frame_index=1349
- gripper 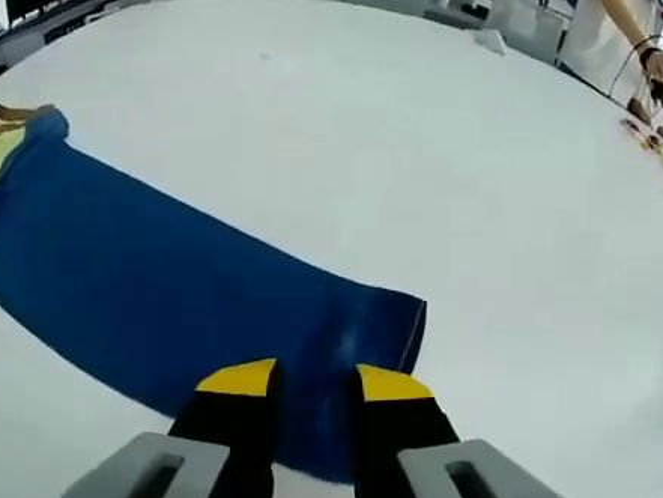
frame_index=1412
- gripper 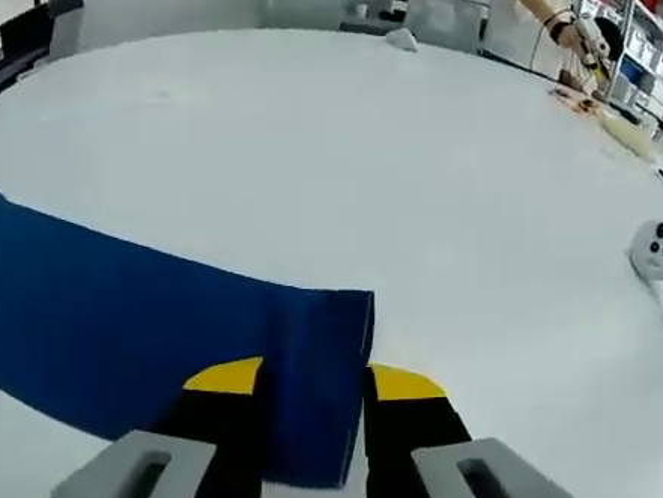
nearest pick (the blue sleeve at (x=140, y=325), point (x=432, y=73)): blue sleeve at (x=140, y=325)
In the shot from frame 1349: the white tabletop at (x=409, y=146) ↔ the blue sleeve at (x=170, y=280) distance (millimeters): 198
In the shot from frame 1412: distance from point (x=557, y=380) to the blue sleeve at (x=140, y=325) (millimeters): 211
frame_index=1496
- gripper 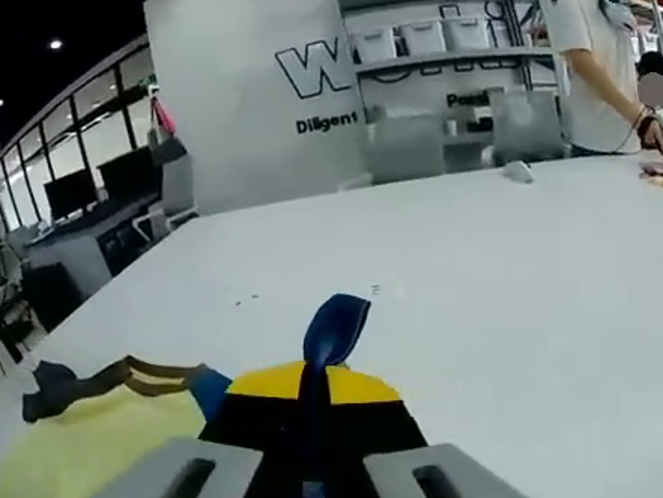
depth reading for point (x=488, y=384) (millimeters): 271
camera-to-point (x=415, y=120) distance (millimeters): 1721
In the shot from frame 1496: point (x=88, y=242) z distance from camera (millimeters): 1720
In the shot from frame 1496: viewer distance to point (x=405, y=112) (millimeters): 1899
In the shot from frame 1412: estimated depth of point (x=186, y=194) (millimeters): 196
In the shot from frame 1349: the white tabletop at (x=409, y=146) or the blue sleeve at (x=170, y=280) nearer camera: blue sleeve
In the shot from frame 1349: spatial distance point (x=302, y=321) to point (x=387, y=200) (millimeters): 97
